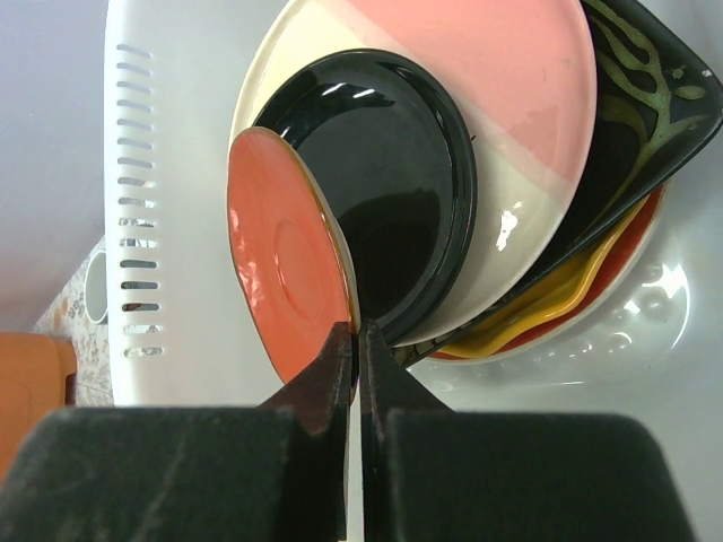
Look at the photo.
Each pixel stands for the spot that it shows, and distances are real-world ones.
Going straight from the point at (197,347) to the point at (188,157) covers twelve centimetres.
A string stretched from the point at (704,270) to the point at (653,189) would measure seven centimetres.
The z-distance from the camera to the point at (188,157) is twenty-seven centimetres.
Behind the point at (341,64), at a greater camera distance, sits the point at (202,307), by four centimetres.
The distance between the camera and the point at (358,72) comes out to twenty-one centimetres.
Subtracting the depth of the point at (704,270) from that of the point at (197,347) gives five centimetres.
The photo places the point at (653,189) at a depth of fifteen centimetres.
